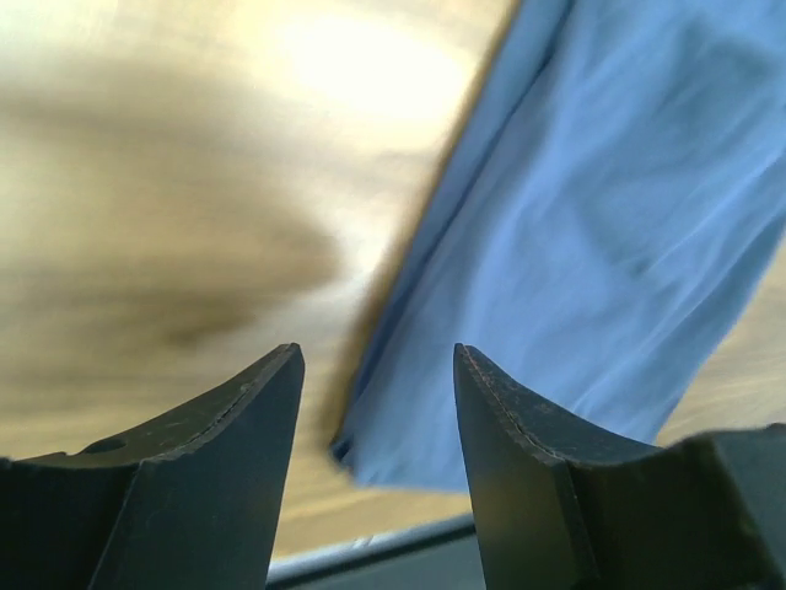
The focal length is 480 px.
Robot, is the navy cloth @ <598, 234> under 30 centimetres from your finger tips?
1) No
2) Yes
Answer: 2) Yes
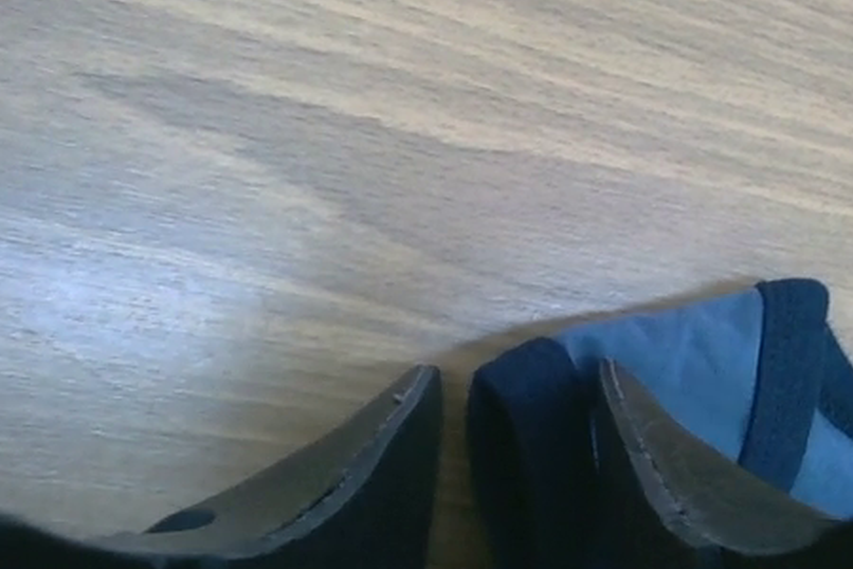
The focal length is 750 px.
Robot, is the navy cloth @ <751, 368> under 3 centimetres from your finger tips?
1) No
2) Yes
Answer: 1) No
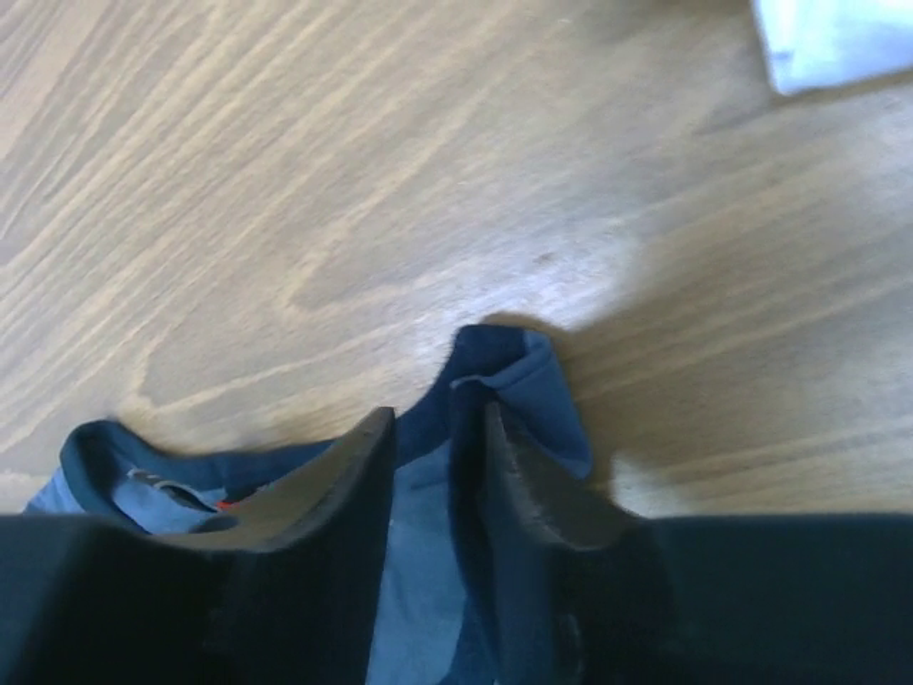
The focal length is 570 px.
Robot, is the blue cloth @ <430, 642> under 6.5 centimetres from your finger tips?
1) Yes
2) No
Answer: 2) No
